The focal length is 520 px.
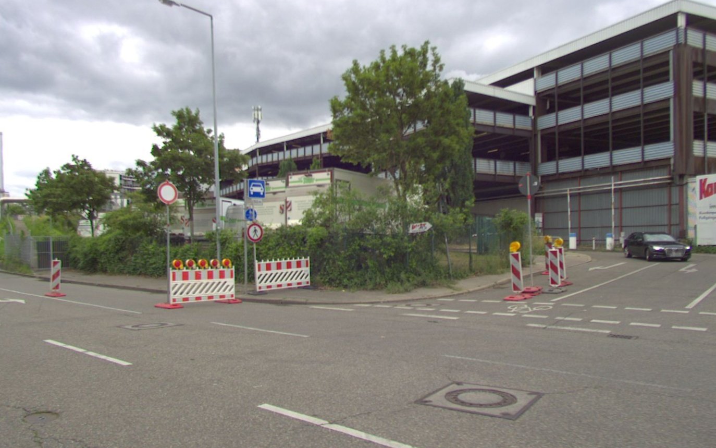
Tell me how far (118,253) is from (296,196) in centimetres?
1374

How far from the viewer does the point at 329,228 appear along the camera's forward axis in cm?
1970

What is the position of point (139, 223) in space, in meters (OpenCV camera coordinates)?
(-12.52, -0.03, 29.36)

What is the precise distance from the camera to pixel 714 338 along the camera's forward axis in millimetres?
8349

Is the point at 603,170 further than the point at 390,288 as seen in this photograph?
Yes

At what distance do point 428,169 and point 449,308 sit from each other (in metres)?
9.57

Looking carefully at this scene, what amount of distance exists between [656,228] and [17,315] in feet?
130

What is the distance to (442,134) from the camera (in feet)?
70.8

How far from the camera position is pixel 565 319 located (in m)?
10.4

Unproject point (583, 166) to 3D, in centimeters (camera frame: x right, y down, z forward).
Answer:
(1826, -451, 4305)

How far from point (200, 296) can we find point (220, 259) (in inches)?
293

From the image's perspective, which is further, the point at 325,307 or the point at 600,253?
the point at 600,253

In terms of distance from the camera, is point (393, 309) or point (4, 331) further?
point (393, 309)

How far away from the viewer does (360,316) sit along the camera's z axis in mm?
11343

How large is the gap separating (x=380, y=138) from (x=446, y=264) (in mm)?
7051

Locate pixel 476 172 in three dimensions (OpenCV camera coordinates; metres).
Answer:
(8.82, -3.74, 39.57)

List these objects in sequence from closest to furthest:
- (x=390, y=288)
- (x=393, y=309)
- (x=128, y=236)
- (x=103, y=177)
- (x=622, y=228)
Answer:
(x=393, y=309)
(x=390, y=288)
(x=128, y=236)
(x=103, y=177)
(x=622, y=228)

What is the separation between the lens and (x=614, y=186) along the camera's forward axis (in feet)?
135

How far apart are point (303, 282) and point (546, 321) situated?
372 inches

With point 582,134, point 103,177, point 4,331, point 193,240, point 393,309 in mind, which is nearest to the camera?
point 4,331

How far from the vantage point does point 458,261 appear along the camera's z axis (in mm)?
22767

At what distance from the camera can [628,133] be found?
50291 millimetres

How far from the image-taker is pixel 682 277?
17.9m
